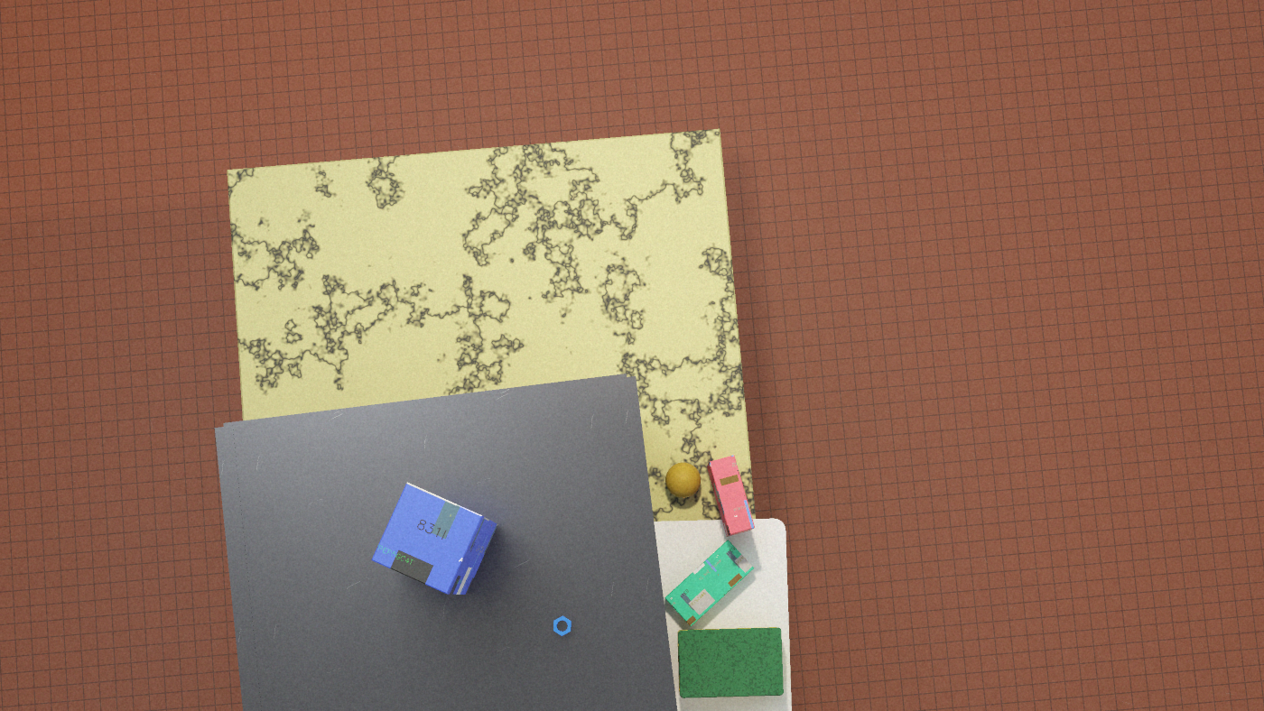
[request] What is the distance between the camera and the sponge located at (x=729, y=662)?
A: 17.7 feet B: 11.5 feet C: 7.4 feet
[reply] C: 7.4 feet
[request] Measured from the camera, is pixel (x=867, y=573) farther than pixel (x=506, y=632)?
A: No B: Yes
[reply] B: Yes
[request] which one closer to camera, pixel (x=629, y=663) or pixel (x=684, y=490)?
A: pixel (x=629, y=663) B: pixel (x=684, y=490)
[reply] A: pixel (x=629, y=663)
[request] Which is nearer to us in this shot, pixel (x=971, y=543) or pixel (x=717, y=567)?
A: pixel (x=971, y=543) B: pixel (x=717, y=567)
[reply] B: pixel (x=717, y=567)
[request] Estimate the distance between the camera and the box located at (x=709, y=583).
A: 5.1 feet B: 3.4 feet C: 11.2 feet D: 7.5 feet
[reply] D: 7.5 feet
[request] Estimate how far from the lens pixel (x=692, y=480) is.
A: 12.1 feet B: 2.9 feet C: 4.7 feet D: 7.5 feet
[reply] D: 7.5 feet
